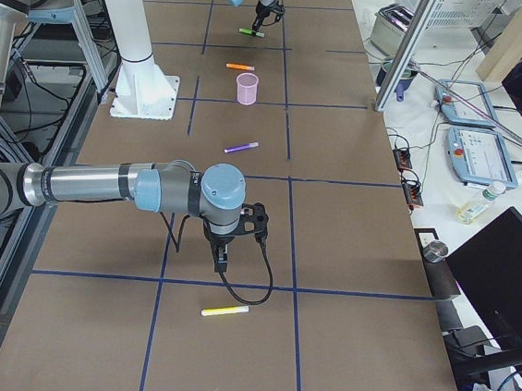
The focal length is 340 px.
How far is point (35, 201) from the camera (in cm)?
73.2
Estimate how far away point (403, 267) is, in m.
1.05
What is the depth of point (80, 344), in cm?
92.3
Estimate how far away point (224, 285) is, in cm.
101.6
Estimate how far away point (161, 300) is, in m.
0.99
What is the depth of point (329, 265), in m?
1.05
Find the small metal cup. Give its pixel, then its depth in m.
(435, 251), 1.088 m
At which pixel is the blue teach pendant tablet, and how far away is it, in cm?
(459, 102), 154.5 cm
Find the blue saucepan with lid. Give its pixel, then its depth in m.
(406, 77), 1.624 m
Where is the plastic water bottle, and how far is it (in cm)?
(477, 203), 118.1 cm
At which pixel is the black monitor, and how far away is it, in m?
(487, 268), 0.857 m
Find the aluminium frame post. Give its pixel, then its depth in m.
(418, 30), 1.130 m
